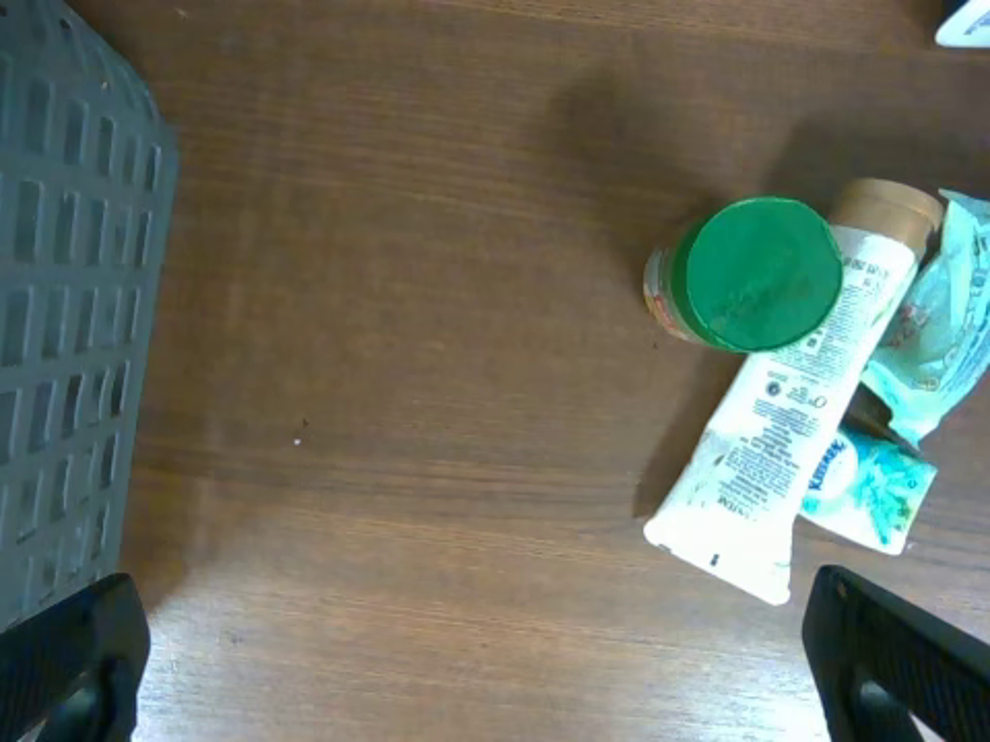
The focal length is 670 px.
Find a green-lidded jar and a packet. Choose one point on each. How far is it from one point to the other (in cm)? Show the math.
Green-lidded jar: pixel (741, 285), depth ≈ 27.8 cm
Packet: pixel (947, 330), depth ≈ 31.8 cm
Offset across the image ≈ 11.6 cm
Depth offset = 31.8 − 27.8 = 4.0 cm
Total distance = √(offset across the image² + depth offset²) = √(11.6² + 4.0²) = 12.3 cm
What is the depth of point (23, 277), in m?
0.23
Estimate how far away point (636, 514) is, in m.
0.38
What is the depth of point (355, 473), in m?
0.38
